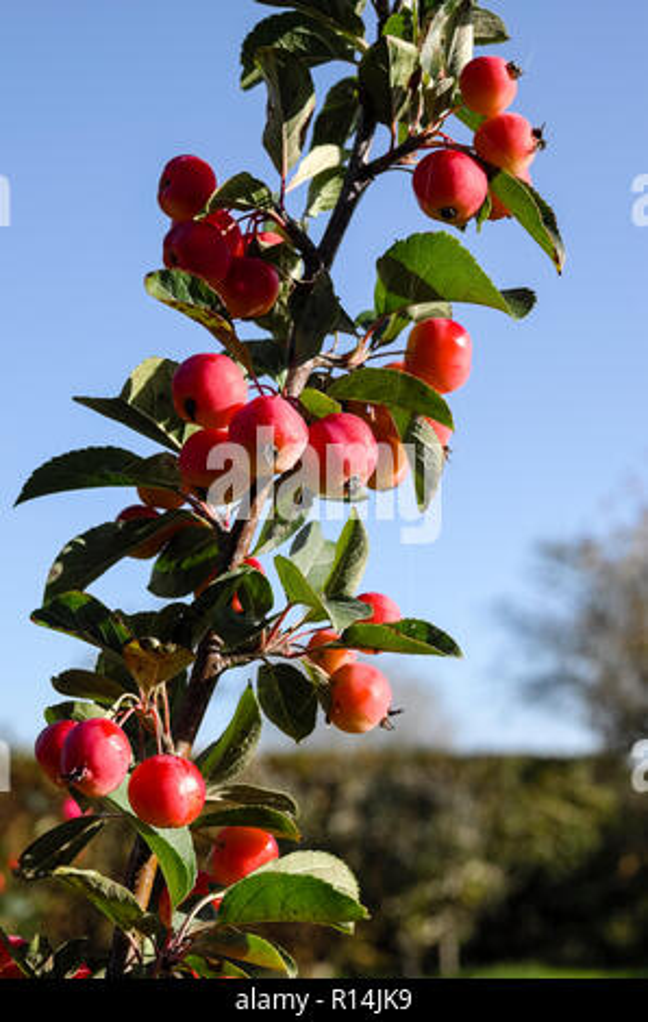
Question: Compute the depth of the red crab apple at [340, 453] in camera coordinates.
(A) 937 mm (B) 544 mm
Answer: B

Question: The red crab apple at [340, 453]: how wide?
(A) 46 mm (B) 114 mm (C) 72 mm (D) 29 mm
Answer: D

Question: how far away is the green leaf at [101, 472] from the camera in this shot
(A) 1526 mm (B) 579 mm (C) 356 mm (D) 940 mm
Answer: B

Question: Need to know how long the cluster of red crab apples at [488, 153] is before moving on.
(A) 278 mm (B) 61 mm (C) 130 mm
Answer: B

